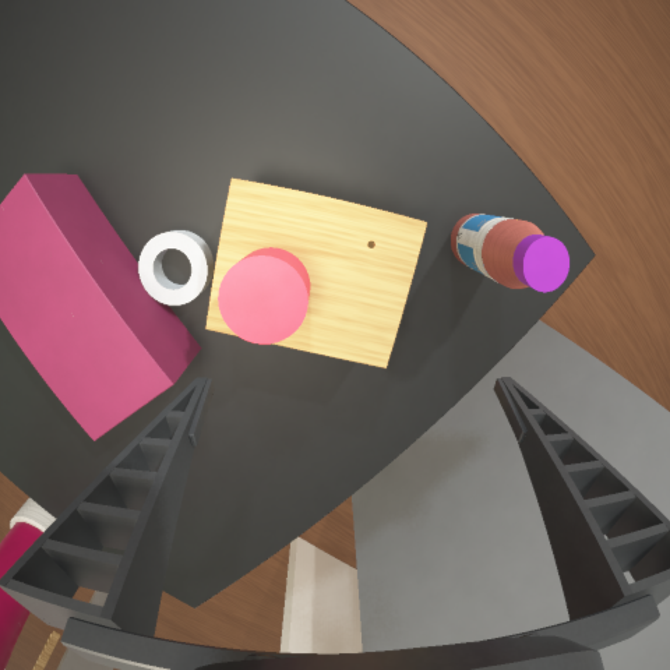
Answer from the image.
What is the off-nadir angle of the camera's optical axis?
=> 19 deg
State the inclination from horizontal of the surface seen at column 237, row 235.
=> 0 deg
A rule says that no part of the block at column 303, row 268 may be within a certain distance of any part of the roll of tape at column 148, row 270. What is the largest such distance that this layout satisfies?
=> 0.016 meters
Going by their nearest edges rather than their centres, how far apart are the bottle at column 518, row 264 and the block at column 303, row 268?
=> 0.038 meters
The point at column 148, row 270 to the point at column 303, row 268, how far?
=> 0.135 meters
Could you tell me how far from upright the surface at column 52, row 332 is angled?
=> 90 deg
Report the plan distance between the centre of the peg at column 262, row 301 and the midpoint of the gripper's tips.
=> 0.042 meters
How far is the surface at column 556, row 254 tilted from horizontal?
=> 0 deg
